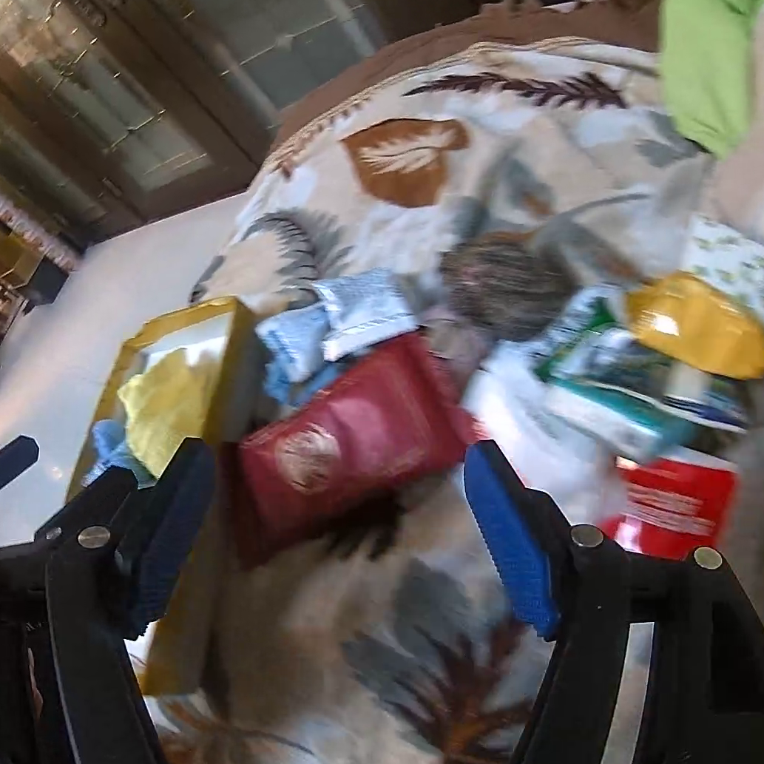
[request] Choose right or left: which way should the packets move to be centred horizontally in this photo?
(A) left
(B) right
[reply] A
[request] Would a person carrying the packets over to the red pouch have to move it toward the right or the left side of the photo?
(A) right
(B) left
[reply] B
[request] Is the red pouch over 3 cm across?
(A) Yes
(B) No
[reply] A
